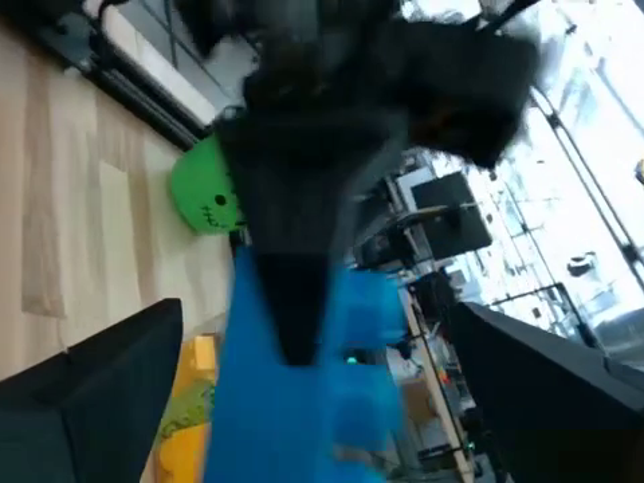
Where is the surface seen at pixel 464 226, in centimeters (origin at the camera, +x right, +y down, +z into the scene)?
(101.8, -11.1, 324.7)

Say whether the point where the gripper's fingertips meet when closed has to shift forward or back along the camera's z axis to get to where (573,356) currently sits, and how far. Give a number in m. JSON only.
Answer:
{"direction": "back", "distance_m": 0.030}

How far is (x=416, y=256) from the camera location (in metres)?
3.483

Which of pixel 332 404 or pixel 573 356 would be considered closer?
pixel 573 356

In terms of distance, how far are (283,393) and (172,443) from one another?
298 mm

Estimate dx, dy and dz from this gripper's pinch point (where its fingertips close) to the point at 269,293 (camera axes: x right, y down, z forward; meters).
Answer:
(-0.016, -0.003, 0.024)

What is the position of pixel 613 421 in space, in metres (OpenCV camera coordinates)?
(0.041, 0.026, 0.066)

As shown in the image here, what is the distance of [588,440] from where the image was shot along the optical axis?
0.230 ft

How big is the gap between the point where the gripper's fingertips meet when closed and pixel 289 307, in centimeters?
2.5

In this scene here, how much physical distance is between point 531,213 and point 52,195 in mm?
5030

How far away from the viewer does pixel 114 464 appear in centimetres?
7.0

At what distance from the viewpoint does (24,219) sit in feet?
1.074

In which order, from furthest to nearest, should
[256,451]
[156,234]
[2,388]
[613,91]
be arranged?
1. [613,91]
2. [156,234]
3. [256,451]
4. [2,388]

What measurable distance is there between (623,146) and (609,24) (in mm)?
1133

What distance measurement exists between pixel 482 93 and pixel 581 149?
5.195 m

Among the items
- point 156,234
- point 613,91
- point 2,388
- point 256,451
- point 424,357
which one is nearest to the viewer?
point 2,388

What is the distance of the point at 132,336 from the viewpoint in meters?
0.079

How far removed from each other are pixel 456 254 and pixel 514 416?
10.812ft

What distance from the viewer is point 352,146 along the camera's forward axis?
0.135 m

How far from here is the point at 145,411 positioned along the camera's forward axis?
0.082 metres

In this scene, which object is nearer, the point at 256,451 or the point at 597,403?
the point at 597,403

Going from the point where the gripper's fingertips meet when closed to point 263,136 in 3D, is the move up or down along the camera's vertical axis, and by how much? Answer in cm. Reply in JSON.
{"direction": "up", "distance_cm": 5.2}

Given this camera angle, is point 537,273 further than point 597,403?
Yes

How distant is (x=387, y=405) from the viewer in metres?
0.135

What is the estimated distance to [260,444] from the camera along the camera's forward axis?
12.7 cm

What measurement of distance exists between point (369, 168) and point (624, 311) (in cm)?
519.2

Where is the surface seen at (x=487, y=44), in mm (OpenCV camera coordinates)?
(61, -74, 169)
